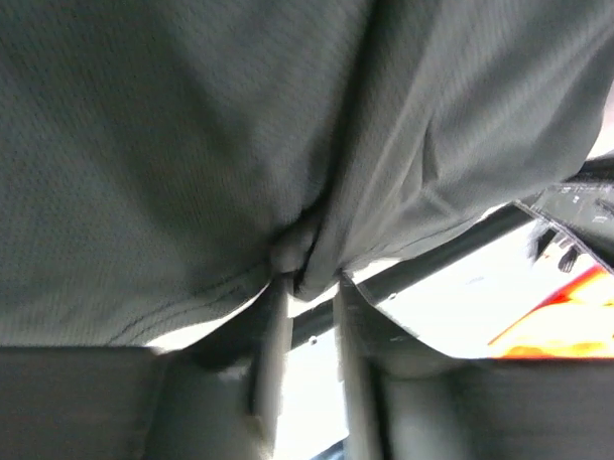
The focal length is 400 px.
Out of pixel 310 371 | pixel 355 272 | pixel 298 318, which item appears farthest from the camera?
pixel 310 371

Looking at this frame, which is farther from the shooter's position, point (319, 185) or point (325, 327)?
point (325, 327)

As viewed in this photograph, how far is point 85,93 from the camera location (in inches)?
2.67

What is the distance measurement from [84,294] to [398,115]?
9.1cm

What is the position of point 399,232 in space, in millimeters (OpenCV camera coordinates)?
(35, 1, 150)

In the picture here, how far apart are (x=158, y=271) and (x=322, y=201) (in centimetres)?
5.0

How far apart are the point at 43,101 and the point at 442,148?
4.06 inches

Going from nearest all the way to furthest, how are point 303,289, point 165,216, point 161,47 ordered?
1. point 161,47
2. point 165,216
3. point 303,289

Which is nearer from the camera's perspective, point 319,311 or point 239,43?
point 239,43

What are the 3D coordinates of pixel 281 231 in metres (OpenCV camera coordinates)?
(-0.008, 0.000, 0.122)

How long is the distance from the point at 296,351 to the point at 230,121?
0.171 m

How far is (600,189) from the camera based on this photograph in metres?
0.153

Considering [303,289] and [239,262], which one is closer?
[239,262]

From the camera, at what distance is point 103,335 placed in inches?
4.61

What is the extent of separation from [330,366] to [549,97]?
8.49 inches

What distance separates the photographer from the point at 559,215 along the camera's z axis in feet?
0.569

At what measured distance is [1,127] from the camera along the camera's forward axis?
6.5 centimetres

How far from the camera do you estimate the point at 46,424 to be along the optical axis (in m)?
0.031

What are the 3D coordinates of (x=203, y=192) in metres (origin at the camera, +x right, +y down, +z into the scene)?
(-0.025, -0.009, 0.097)

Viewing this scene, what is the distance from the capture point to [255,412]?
3.08 inches

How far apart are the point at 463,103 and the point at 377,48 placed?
4.0 centimetres

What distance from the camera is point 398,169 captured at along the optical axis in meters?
0.117

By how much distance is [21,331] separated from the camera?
97mm
